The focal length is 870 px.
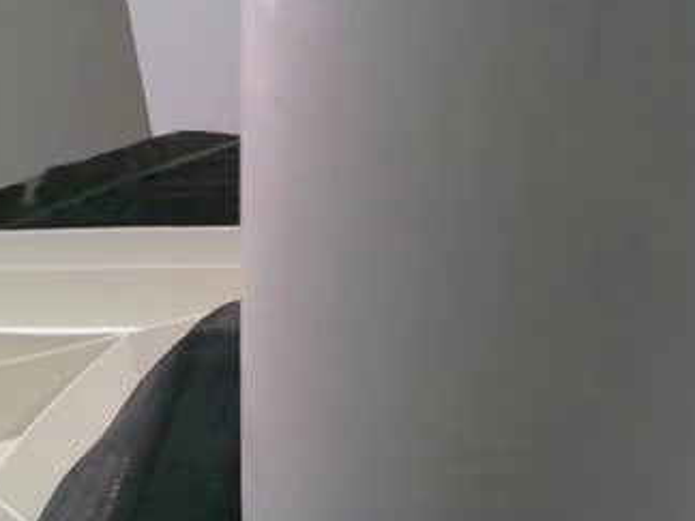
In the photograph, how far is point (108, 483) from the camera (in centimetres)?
6.1

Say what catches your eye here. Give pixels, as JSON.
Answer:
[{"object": "leg", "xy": [548, 245]}]

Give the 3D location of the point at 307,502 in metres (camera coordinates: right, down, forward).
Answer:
(-0.003, 0.015, 0.054)

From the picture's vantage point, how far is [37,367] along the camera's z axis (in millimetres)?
349

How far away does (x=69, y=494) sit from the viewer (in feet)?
0.201

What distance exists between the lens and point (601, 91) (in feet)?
0.152

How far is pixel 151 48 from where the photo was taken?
2.815 feet

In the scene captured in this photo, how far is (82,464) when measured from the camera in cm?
6.4

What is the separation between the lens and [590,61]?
46 mm

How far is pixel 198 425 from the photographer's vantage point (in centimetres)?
6.5

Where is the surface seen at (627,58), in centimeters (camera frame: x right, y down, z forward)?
(1.5, -1.1, 4.6)
